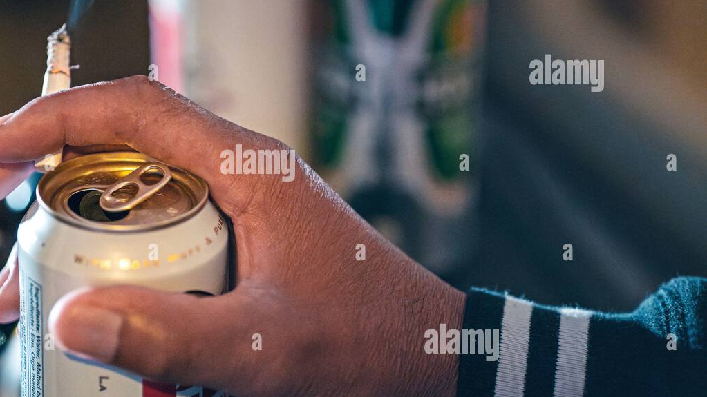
In the comparison between the white cigarette paper and the beer can at (115, 250), the closer to the camera is the beer can.
From where the picture was taken, the surface at (200, 284) is about 48.4 cm away.
Comparing the surface at (262, 83) and the surface at (282, 293), the more distant object is the surface at (262, 83).
From the look of it, the surface at (369, 197) is 72.2 cm from the camera.
The distance from the white cigarette paper at (56, 80) to the beer can at (115, 250) is 9.7 cm.
